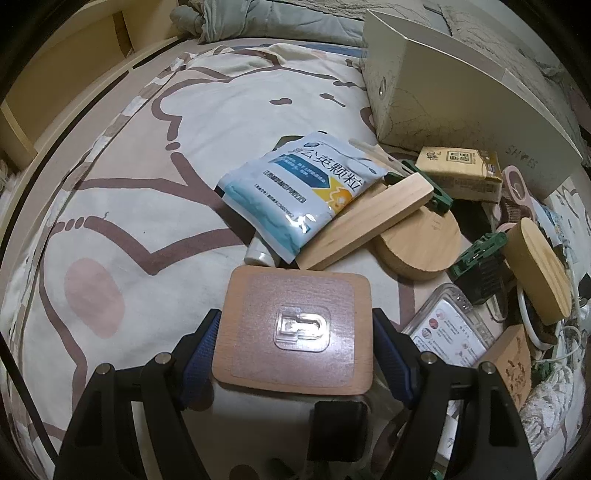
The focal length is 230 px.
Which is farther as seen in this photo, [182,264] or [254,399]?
[182,264]

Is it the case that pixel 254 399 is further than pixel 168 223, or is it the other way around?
pixel 168 223

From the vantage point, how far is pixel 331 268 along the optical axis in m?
0.133

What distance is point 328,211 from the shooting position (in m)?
0.119

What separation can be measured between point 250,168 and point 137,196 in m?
0.092

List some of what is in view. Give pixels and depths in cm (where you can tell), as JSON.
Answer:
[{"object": "tissue pack", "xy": [458, 173], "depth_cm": 12.5}, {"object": "blue-white medicine sachet", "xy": [299, 192], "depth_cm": 12.2}, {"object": "clear plastic box", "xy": [450, 328]}, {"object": "round wooden lid", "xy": [424, 243], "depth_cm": 12.6}, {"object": "wooden plank", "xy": [369, 221], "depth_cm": 12.2}, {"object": "square wooden block", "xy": [291, 328], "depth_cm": 9.9}]

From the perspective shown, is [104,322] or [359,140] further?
[359,140]

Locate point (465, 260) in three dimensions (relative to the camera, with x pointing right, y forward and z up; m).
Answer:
(0.119, 0.123, -0.005)

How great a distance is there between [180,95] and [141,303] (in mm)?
256

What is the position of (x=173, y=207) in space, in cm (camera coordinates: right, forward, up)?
(-8.3, 13.9, 3.1)

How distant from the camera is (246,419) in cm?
9.1

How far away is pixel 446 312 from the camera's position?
0.382 feet

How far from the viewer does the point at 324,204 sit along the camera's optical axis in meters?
0.120

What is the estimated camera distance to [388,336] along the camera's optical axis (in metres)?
0.086

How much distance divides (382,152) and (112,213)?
215 mm

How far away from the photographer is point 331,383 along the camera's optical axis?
8.6 centimetres

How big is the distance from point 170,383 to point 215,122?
0.218 m

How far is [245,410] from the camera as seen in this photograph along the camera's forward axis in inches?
3.68
